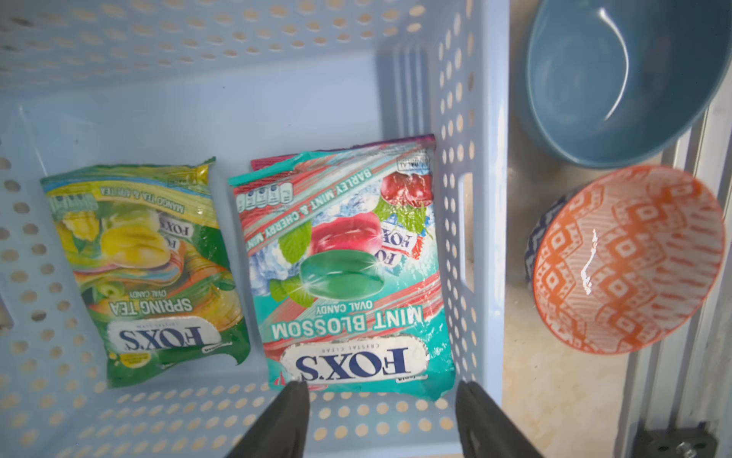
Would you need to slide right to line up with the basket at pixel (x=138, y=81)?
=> no
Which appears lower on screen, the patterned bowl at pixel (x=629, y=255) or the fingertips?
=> The fingertips are lower in the picture.
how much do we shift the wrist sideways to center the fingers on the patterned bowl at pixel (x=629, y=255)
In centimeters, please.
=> For the patterned bowl at pixel (x=629, y=255): 20 centimeters right.
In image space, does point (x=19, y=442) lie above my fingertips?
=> No.
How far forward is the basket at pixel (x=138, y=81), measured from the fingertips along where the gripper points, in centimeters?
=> 14 centimeters from the fingertips.
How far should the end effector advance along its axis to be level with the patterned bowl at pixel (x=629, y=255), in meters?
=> 0.11 meters forward.
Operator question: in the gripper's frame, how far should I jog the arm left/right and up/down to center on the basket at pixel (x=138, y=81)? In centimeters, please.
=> The alignment correction needed for the basket at pixel (x=138, y=81) in the end effector's frame is 16 centimeters left and 10 centimeters up.
